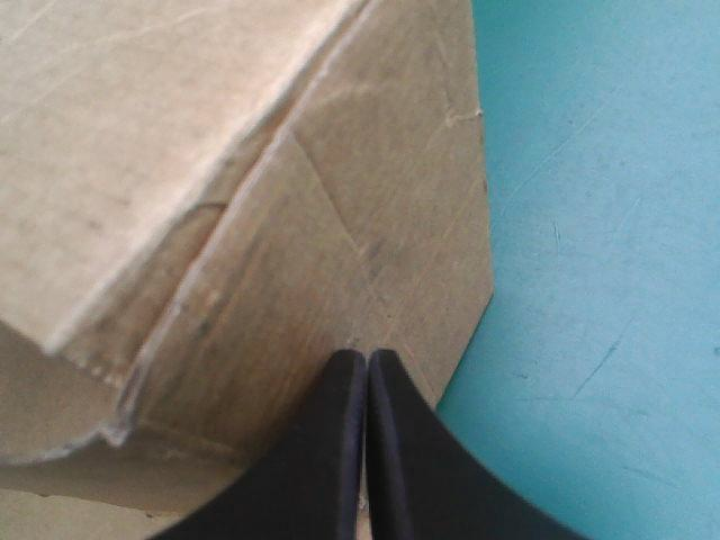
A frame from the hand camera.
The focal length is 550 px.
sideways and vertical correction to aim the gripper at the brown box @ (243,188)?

left 17 mm and up 53 mm

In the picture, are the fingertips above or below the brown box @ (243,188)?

below

